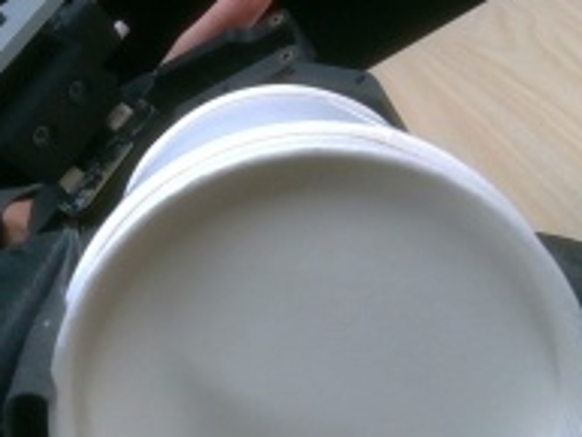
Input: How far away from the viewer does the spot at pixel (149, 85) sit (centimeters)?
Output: It's 22.4cm away.
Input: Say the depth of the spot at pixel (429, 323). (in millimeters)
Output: 77mm or so.
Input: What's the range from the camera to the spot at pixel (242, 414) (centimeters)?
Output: Looks like 7.6cm.
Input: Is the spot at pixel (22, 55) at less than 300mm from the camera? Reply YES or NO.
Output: YES.
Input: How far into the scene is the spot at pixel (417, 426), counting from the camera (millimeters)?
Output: The camera is 77mm from the spot at pixel (417, 426).
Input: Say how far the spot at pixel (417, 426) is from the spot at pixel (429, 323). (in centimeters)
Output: Around 1.2cm, point to point.
